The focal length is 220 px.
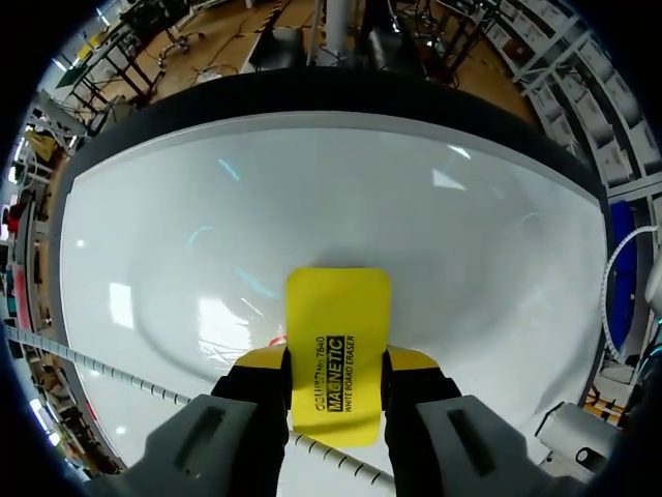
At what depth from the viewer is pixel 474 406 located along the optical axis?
0.04 metres

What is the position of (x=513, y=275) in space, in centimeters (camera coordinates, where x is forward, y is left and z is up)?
(13.0, -14.0, -1.8)

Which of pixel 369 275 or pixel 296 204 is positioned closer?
pixel 369 275

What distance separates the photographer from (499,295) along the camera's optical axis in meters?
0.13

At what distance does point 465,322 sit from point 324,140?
15.6cm

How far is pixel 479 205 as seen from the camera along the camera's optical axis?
0.13 m

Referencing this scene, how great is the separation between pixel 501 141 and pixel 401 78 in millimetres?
107

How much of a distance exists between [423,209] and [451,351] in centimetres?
9.9

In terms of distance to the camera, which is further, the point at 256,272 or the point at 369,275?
the point at 256,272

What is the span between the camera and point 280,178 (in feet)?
0.42

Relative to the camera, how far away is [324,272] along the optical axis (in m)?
0.09

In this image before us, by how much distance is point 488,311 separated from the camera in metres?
0.13

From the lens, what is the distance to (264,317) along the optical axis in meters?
0.12

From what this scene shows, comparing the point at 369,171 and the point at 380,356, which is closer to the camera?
the point at 380,356

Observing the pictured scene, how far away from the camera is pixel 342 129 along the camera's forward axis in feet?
0.43

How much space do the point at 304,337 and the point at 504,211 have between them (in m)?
0.17

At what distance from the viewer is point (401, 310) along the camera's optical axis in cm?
12.5

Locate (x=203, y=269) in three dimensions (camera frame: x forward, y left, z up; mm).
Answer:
(121, 86, -10)

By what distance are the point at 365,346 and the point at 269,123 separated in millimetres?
151

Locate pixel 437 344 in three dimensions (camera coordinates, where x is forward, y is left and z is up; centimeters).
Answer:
(12.5, -6.7, -6.0)

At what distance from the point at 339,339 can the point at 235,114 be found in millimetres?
170
